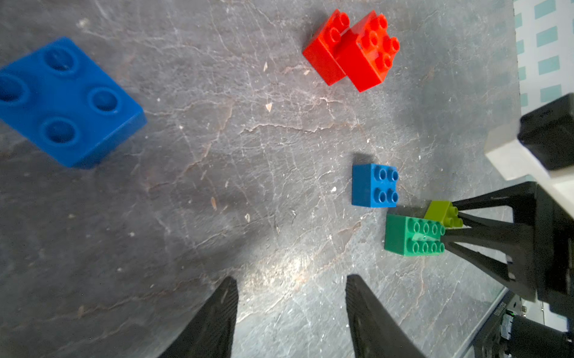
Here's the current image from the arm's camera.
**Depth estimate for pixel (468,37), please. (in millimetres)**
roughly 308 millimetres

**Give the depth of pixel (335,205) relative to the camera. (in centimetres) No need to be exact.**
roughly 16 centimetres

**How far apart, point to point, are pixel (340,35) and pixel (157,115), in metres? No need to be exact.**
roughly 0.12 metres

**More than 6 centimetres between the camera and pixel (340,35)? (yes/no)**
yes

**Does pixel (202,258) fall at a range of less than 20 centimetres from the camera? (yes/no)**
yes

